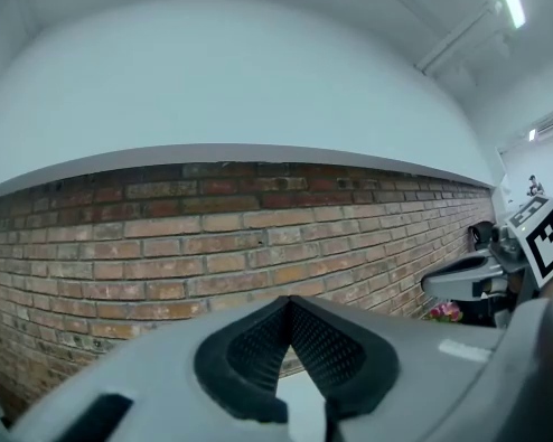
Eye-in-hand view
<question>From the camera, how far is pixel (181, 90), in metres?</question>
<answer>0.370 m</answer>
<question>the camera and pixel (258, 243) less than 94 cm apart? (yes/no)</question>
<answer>yes</answer>
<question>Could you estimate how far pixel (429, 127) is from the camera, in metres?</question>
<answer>0.733 m</answer>
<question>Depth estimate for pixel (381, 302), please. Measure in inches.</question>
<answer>22.3 in</answer>
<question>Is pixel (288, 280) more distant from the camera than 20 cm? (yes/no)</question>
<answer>yes</answer>
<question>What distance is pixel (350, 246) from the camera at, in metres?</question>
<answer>0.579 m</answer>
